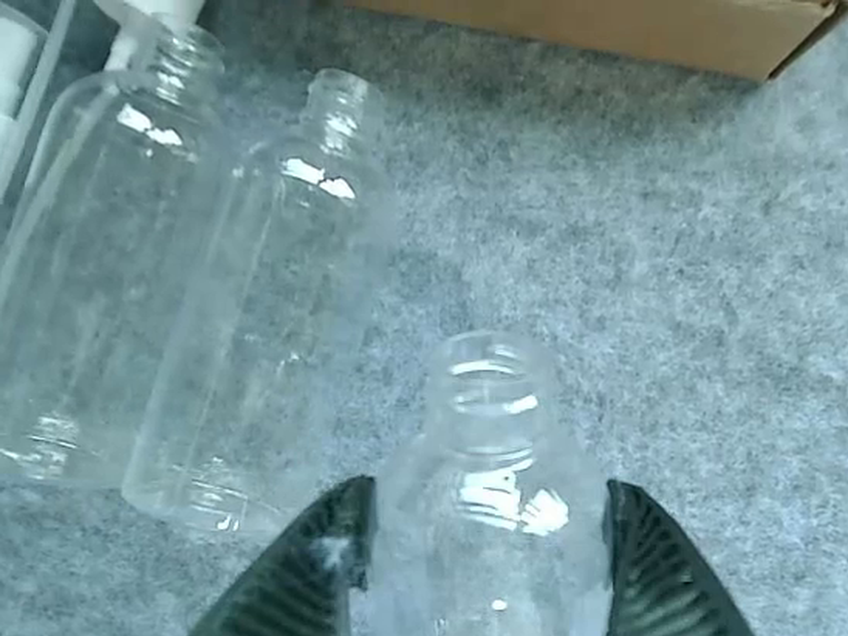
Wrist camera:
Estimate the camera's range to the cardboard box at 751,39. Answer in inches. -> Depth: 7in.
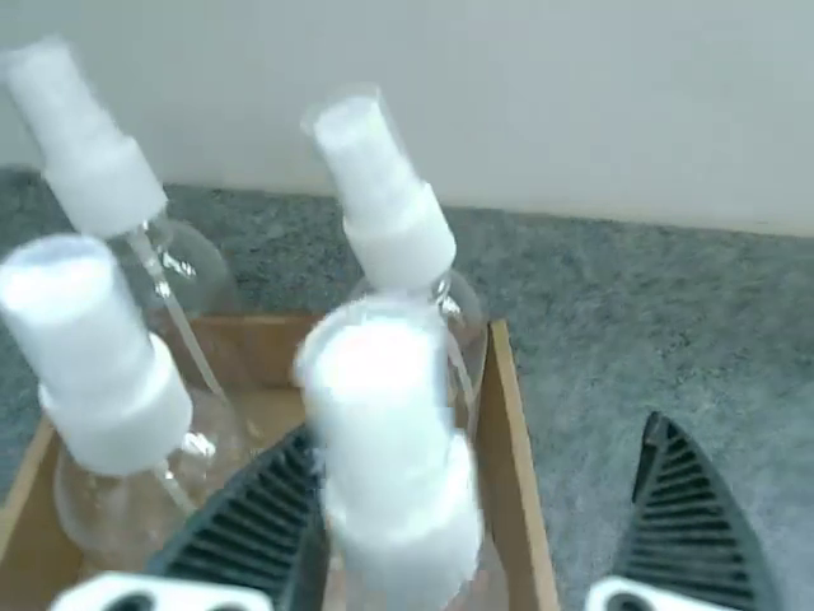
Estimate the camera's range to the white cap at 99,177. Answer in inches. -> Depth: 5in.
